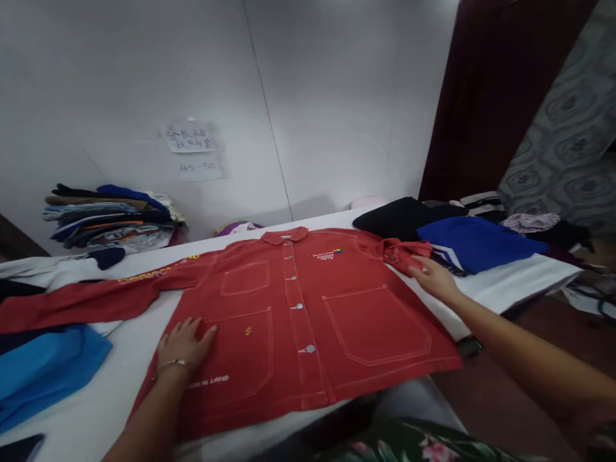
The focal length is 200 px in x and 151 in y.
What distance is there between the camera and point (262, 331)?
0.441 metres

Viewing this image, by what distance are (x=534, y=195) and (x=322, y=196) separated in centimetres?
183.5

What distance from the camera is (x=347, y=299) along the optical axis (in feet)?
1.633

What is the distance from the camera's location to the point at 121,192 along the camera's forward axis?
3.749 feet

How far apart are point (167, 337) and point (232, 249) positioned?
15.74 inches

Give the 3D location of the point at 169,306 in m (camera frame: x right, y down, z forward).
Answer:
(-0.369, 0.270, 0.541)

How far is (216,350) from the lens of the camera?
0.404 m

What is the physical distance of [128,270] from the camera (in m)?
0.694

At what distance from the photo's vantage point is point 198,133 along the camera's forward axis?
118.1cm

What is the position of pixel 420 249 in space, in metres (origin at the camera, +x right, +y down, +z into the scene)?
(0.339, 0.072, 0.588)

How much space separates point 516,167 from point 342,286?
221.1cm

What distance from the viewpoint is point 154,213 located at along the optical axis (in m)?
1.096

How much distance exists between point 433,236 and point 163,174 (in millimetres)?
1509

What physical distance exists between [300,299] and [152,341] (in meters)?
0.352

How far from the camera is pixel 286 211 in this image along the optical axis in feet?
5.612

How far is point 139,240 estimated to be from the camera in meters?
1.066

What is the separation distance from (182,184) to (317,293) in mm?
1324

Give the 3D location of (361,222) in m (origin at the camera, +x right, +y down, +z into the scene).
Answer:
(0.241, -0.051, 0.895)
